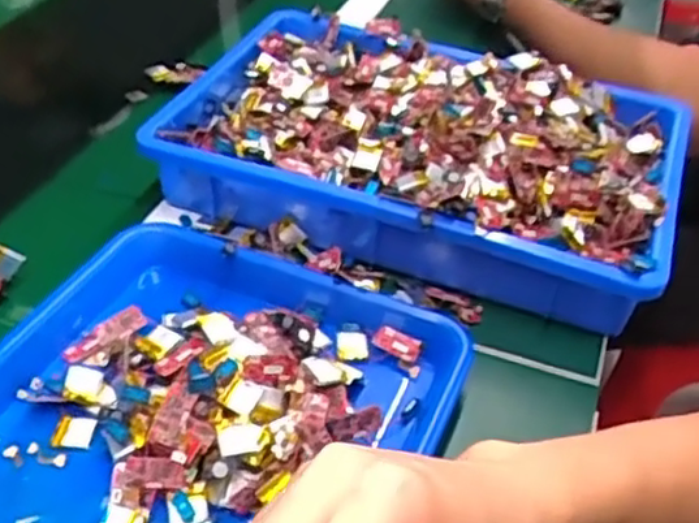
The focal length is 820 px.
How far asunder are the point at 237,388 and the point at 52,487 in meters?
0.107

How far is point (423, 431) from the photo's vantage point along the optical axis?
1.573 feet

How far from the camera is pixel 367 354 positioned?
0.511 meters

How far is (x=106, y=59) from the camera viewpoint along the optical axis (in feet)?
4.009

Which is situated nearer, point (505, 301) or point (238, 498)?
point (238, 498)

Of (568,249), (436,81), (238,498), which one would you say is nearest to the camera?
(238,498)

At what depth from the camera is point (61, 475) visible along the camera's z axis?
0.436m

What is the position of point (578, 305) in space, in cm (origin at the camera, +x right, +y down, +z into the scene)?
(14.7, 2.8, 52.5)

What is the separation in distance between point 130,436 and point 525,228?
274mm

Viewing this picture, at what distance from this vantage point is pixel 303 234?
575 millimetres

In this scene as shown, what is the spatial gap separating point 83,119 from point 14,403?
3.118 feet

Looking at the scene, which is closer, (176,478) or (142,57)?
(176,478)

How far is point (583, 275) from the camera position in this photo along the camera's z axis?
502mm

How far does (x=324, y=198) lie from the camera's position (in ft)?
1.794

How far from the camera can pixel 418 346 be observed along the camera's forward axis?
50.3 cm

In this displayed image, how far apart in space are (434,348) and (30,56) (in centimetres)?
94.0

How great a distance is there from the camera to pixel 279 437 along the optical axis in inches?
16.79

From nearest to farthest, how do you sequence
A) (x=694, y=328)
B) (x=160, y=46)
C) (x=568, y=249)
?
(x=568, y=249), (x=694, y=328), (x=160, y=46)

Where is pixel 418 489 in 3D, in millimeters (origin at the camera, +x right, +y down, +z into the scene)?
(20, 67, 240)

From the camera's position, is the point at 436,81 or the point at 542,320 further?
the point at 436,81

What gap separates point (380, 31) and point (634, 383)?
579 mm

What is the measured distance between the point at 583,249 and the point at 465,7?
16.45 inches

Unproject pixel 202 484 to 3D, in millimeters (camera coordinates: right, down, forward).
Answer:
(-75, 113, 419)
